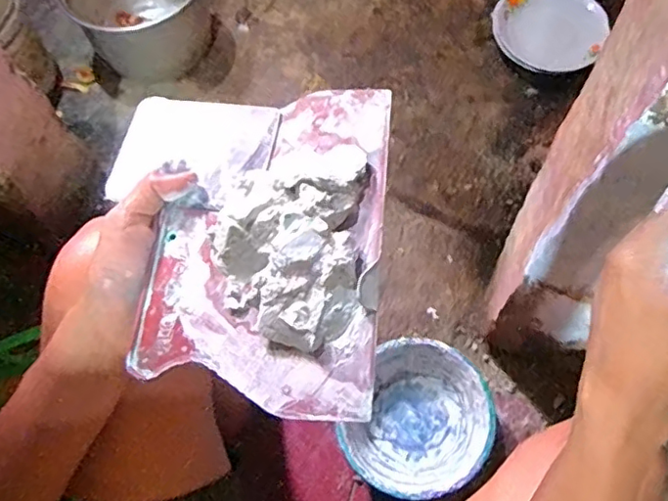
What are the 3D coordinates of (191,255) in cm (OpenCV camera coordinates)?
(-8.8, 0.3, 36.4)

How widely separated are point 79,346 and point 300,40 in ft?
3.059

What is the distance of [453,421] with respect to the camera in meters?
0.804

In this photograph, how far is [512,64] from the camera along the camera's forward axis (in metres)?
1.098

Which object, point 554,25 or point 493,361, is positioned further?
point 554,25

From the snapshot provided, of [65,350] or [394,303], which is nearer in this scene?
[65,350]

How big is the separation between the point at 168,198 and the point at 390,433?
0.553 m

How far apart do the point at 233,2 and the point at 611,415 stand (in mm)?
1140

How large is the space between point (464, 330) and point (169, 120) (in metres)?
0.597

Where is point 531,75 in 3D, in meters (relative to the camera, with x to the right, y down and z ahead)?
(0.376, -0.332, 1.080)

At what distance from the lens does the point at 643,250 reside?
0.783 ft

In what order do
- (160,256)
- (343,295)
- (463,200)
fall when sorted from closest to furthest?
(343,295) → (160,256) → (463,200)

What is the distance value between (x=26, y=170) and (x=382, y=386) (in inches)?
22.97

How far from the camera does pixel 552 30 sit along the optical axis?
107.4 cm

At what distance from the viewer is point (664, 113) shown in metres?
0.285

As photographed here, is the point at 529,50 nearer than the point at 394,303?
No

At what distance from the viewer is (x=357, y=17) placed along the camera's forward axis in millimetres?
1207

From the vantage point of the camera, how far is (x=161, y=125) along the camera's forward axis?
1.328 feet

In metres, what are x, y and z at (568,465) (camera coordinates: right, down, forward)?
(0.122, 0.112, 0.293)

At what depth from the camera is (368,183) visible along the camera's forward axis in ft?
1.182

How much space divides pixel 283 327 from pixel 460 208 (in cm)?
71.2

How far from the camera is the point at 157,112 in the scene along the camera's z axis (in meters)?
0.408

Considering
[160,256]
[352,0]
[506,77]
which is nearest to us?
[160,256]
